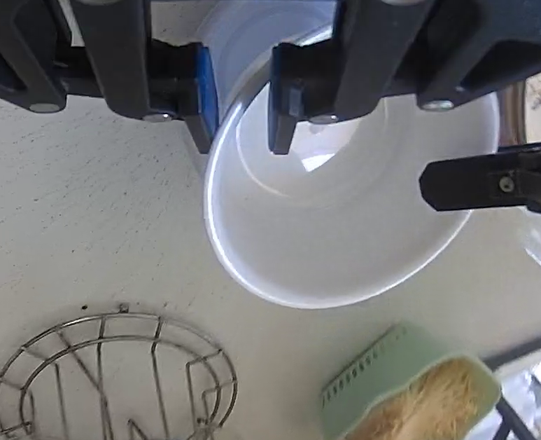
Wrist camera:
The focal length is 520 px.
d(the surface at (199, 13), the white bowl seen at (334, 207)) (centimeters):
10.8
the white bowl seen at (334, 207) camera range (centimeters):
19.5
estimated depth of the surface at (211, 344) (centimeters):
32.6
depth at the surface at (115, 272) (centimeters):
27.8
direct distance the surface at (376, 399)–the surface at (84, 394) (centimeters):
19.3
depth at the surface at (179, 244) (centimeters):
28.3
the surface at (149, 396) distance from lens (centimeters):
33.2
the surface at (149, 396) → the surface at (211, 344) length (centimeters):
6.0
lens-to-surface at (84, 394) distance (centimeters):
31.2
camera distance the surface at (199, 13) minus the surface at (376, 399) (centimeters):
-10.1
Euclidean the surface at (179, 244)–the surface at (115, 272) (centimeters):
3.9
